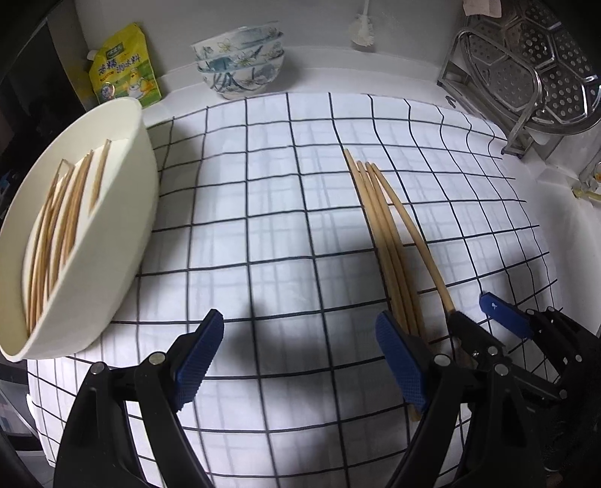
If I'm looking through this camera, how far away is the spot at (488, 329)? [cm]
about 13.9 cm
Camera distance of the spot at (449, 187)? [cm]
about 19.6 cm
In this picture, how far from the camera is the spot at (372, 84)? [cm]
about 29.1 cm
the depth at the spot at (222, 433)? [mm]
about 111 mm
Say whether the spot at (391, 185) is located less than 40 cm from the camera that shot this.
yes
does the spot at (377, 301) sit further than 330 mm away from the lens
no
